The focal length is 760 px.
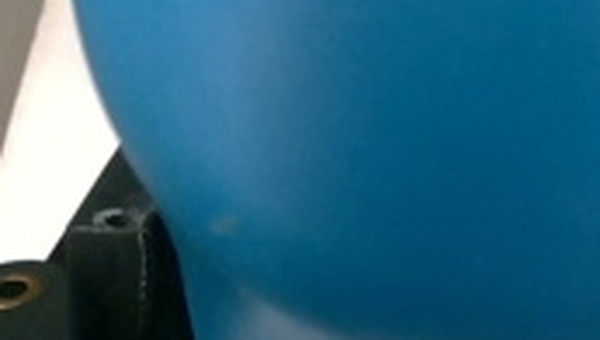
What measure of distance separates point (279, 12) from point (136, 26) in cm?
1.1

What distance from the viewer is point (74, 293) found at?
0.244ft

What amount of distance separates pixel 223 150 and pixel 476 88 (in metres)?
0.016

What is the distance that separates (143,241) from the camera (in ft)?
0.263

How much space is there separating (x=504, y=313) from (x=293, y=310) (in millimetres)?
14

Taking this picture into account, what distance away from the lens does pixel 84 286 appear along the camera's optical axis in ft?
0.261

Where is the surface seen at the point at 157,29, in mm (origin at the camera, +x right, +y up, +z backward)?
(-9, 9, -48)

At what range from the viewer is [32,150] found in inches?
11.31

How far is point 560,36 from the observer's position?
0.136 feet

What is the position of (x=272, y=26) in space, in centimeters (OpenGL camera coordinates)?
(-0.2, 0.9, -4.4)

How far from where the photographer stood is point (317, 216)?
0.047 m

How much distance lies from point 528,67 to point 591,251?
12mm

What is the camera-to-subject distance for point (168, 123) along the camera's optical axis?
50mm

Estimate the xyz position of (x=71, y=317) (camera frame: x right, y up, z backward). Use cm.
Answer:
(-2.1, -1.3, -7.0)

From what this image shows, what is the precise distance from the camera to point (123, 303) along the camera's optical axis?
0.079 m

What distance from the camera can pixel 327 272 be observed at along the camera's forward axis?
48 mm

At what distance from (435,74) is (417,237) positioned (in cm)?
1.0
